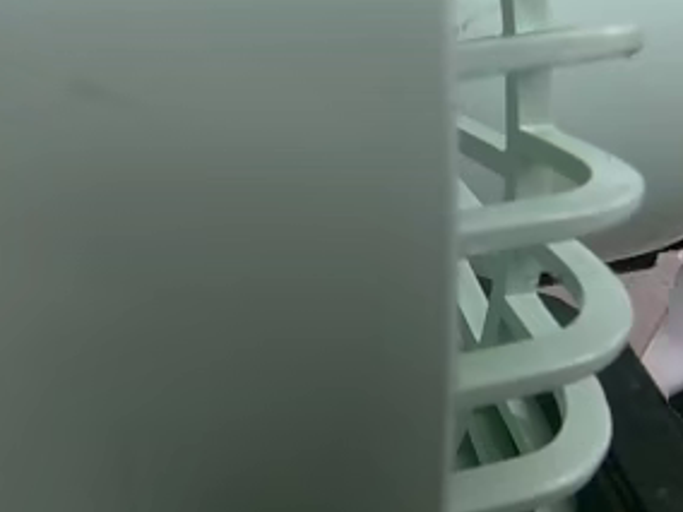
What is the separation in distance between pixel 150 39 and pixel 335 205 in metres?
0.015

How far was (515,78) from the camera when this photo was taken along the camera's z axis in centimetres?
7.2

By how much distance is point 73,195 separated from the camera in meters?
0.052

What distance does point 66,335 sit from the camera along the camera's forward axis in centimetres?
5.4

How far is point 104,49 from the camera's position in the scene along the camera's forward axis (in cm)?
5.2

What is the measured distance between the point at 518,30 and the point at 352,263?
1.00 inches

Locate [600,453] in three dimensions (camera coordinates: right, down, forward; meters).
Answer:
(0.017, 0.013, 0.065)

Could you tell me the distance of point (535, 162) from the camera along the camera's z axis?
7.2 centimetres

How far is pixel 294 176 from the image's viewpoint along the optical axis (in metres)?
0.056

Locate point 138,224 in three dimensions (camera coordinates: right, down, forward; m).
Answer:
(-0.012, -0.002, 0.054)

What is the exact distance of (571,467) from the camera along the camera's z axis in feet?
0.211

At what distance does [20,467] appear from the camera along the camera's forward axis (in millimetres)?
54

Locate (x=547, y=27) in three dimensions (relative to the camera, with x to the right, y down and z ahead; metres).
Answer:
(0.015, -0.017, 0.073)

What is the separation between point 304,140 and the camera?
56 mm

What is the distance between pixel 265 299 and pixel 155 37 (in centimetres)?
1.7
